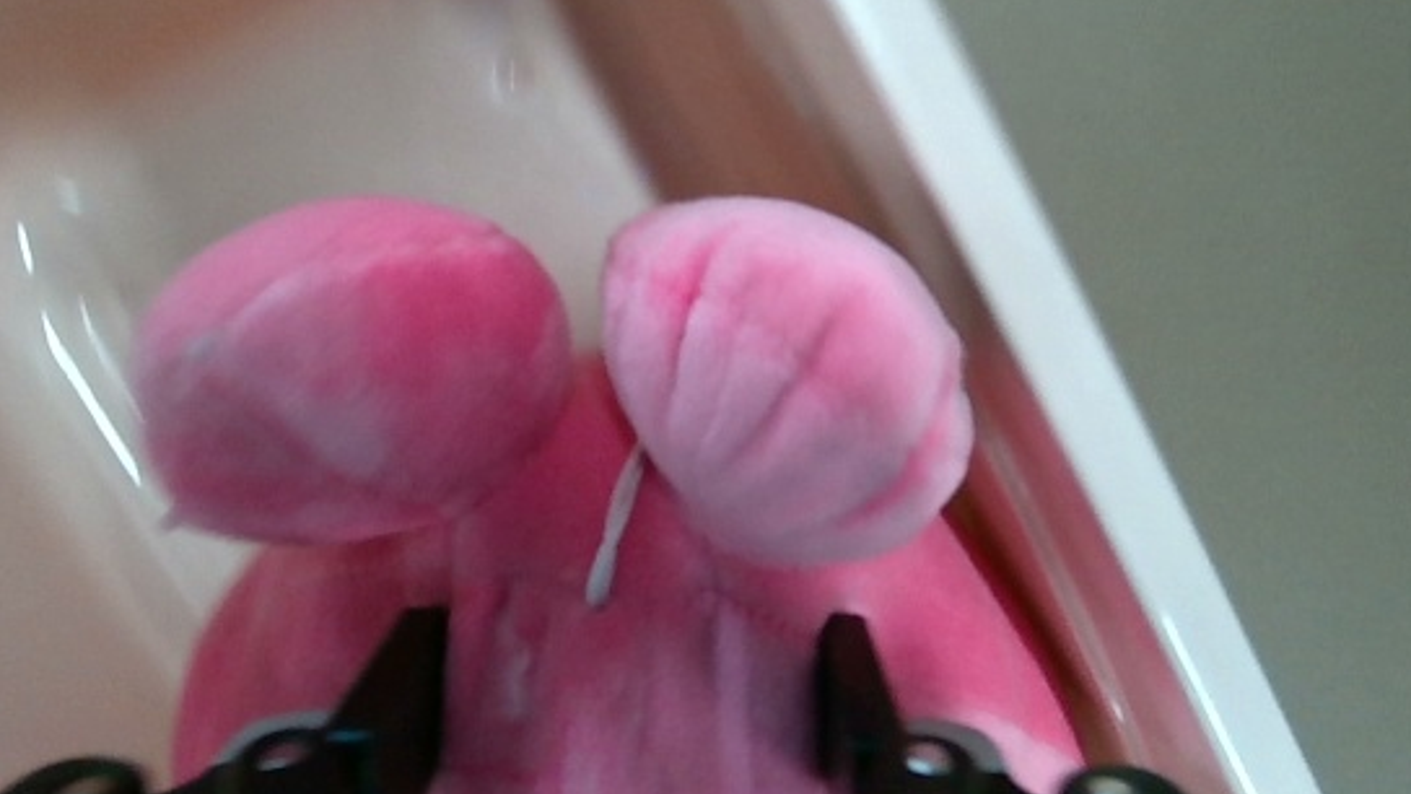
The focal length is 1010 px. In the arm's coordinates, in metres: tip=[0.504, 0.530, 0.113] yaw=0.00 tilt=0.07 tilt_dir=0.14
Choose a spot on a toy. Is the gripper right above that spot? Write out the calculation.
Toy: pixel (639, 528)
Going straight down, the gripper lands at: (640, 665)
Gap right in the picture ≈ 0.000 m
Gap up in the picture ≈ 0.023 m
Picture right, in the arm's axes = (cos(yaw), sin(yaw)) = (cos(0.00), sin(0.00)) = (1.000, 0.000)
Picture up, in the arm's axes = (-sin(yaw), cos(yaw)) = (0.000, 1.000)
Move = gap right · picture right + gap up · picture up = 0.000 · (1.000, 0.000) + 0.023 · (0.000, 1.000) = (0.000, 0.023) m
Goal = tip + move = (0.504, 0.530) + (0.000, 0.023) = (0.504, 0.553) m
Distance to move = √(0.000² + 0.023²) = 0.023 m
Lined up (within 0.02 m)? 0.023 ≥ 0.02, so no
